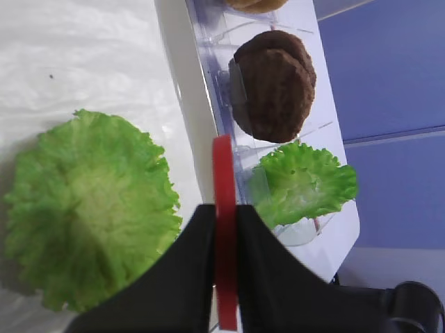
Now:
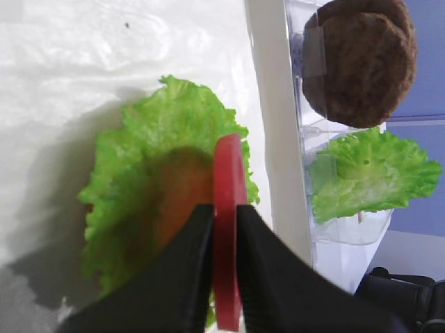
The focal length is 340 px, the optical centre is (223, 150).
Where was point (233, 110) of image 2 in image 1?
[147, 133]
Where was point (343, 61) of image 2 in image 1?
[258, 89]
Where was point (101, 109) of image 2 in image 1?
[29, 139]
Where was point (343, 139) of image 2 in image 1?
[272, 154]
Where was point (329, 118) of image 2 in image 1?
[255, 137]
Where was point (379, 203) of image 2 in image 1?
[315, 209]
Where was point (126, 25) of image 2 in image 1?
[51, 76]
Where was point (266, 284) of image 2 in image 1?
on the gripper
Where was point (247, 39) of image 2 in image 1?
[170, 78]
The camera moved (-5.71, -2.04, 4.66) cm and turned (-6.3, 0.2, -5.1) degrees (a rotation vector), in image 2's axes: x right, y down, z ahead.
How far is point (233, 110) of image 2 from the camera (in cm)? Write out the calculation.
Match in image 1: (147, 133)
Lens distortion: small
Without the rotation = (147, 133) rotated by (6.3, -0.2, 5.1) degrees = (148, 88)
Shift in x = 148 - 233 = -85 px
Pixels from centre = 148 - 223 = -75 px
Depth = (focal length · move right - pixels from centre · move ahead) / shift = (340 · (-5.71) - (-75) · 4.66) / (-85) = (-1941.4 - (-349.5)) / (-85) = -1591.9 / (-85) = 18.7 cm
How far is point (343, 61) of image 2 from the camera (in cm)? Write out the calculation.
Match in image 1: (258, 89)
Lens distortion: small
Without the rotation = (258, 89) rotated by (6.3, -0.2, 5.1) degrees = (265, 53)
Shift in x = 265 - 343 = -78 px
Pixels from centre = 265 - 223 = 42 px
Depth = (focal length · move right - pixels from centre · move ahead) / shift = (340 · (-5.71) - 42 · 4.66) / (-78) = (-1941.4 - 195.72) / (-78) = -2137.12 / (-78) = 27.4 cm
